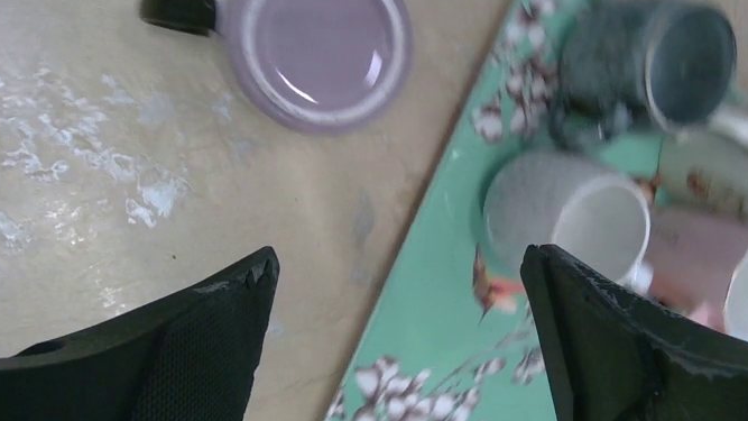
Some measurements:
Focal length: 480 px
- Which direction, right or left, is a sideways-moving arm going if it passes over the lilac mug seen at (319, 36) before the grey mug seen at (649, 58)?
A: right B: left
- A
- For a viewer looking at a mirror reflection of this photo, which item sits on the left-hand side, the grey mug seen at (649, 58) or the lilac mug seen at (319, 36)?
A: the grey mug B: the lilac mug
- A
